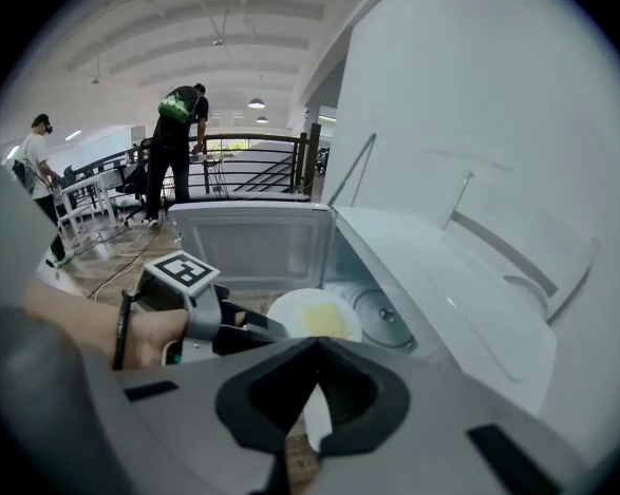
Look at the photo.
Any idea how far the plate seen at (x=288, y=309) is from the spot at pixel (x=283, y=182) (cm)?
Just about 276.5 cm.
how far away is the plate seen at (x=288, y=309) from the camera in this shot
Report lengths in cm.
24.9 cm, roughly.
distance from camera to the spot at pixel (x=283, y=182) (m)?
That's 2.681 m.
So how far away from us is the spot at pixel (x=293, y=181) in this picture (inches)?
I'd say 104.5 in.
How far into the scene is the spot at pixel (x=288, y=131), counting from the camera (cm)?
480.3 cm, roughly.
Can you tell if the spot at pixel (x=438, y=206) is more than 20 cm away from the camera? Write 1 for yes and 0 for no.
1
